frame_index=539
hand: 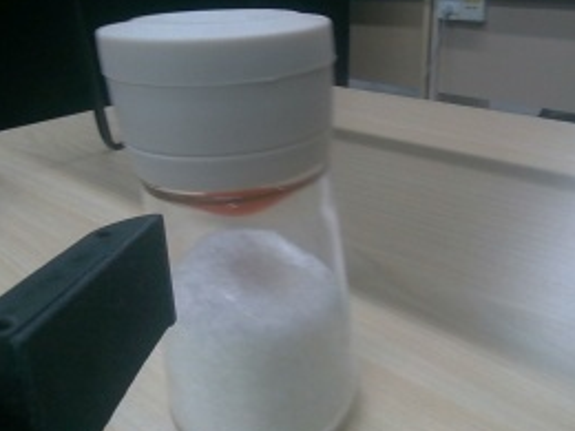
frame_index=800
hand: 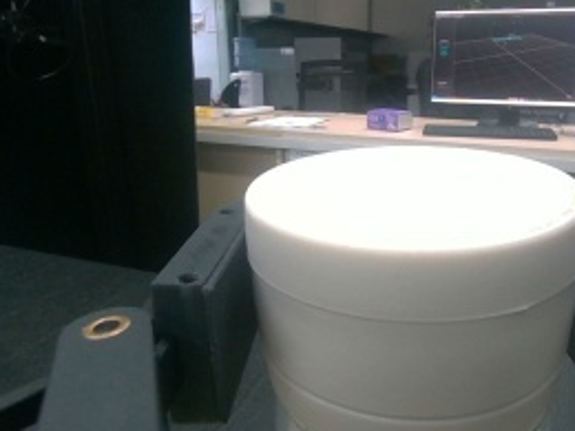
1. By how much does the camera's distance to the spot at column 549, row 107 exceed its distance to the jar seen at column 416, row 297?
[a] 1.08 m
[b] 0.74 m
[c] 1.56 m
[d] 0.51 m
[c]
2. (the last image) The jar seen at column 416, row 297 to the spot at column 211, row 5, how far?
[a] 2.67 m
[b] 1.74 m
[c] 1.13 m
[a]
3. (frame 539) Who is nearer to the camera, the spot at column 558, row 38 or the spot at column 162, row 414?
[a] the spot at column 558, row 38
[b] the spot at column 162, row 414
[b]
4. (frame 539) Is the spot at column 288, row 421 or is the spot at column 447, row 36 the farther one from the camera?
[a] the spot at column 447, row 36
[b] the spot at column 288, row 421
[a]
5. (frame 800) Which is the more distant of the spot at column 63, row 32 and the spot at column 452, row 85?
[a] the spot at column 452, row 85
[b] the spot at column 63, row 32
[a]
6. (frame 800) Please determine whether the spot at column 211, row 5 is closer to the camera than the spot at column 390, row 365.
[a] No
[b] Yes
[a]
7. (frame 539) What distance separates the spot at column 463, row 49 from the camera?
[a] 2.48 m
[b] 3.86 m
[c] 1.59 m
[c]
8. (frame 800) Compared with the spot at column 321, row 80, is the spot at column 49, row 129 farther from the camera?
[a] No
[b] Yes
[a]
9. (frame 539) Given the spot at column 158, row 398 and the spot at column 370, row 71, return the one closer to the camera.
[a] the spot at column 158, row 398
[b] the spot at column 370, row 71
[a]
